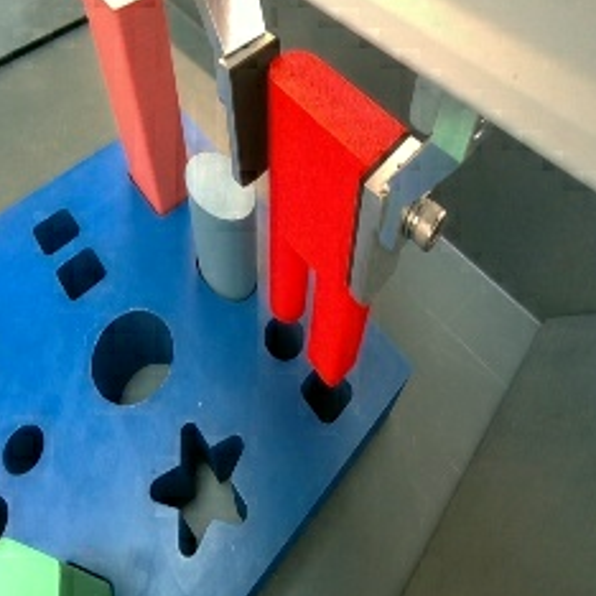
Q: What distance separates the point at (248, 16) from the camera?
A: approximately 12 cm
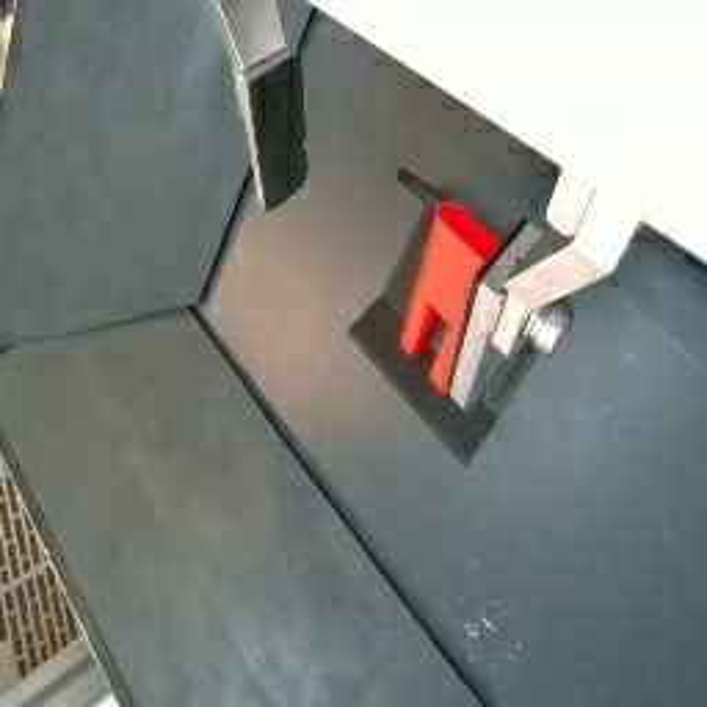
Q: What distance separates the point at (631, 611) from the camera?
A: approximately 30 cm
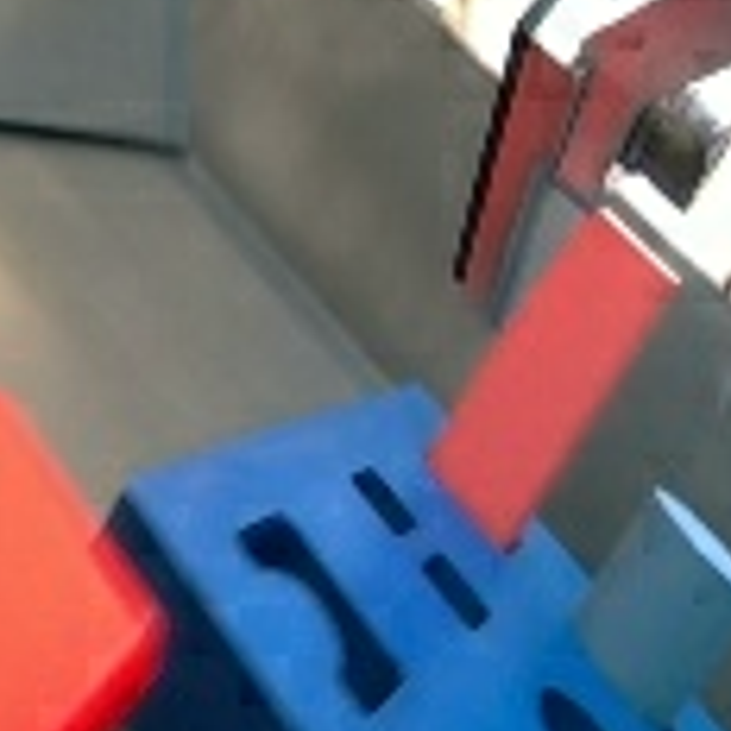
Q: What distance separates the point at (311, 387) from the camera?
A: approximately 52 cm
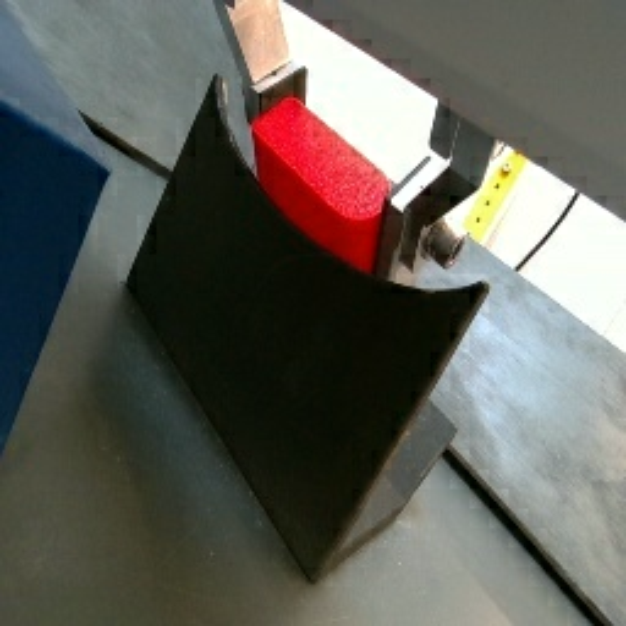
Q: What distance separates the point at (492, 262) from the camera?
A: approximately 42 cm
